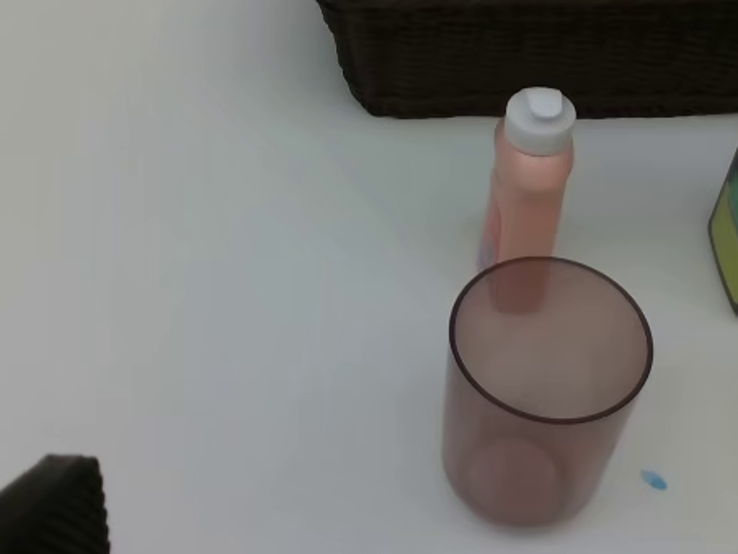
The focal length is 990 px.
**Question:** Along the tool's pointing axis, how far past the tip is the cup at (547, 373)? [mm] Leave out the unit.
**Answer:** 241

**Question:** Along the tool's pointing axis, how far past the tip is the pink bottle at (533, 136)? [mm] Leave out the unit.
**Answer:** 275

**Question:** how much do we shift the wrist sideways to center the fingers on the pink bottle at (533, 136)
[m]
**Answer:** right: 0.050

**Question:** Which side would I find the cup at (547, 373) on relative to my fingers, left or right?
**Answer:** right

